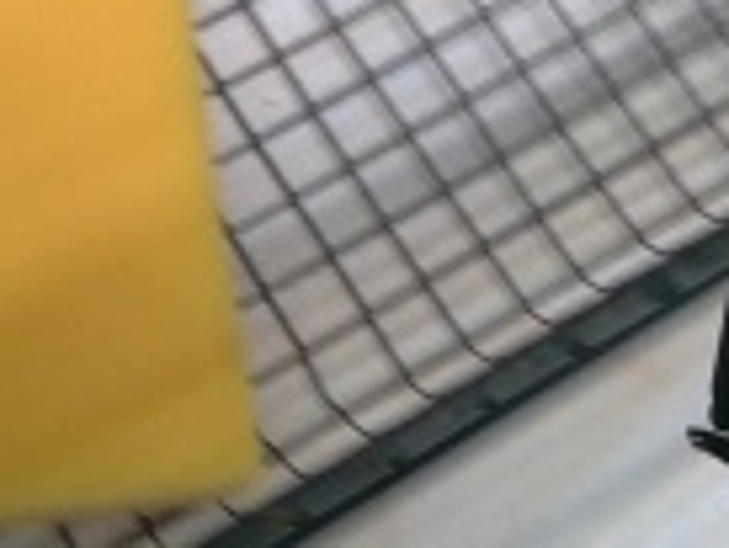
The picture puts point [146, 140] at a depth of 17.9 centimeters.
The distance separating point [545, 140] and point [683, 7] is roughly 4.1 centimeters.
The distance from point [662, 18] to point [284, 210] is 8.6 centimeters.
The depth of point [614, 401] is 22.1 centimeters.
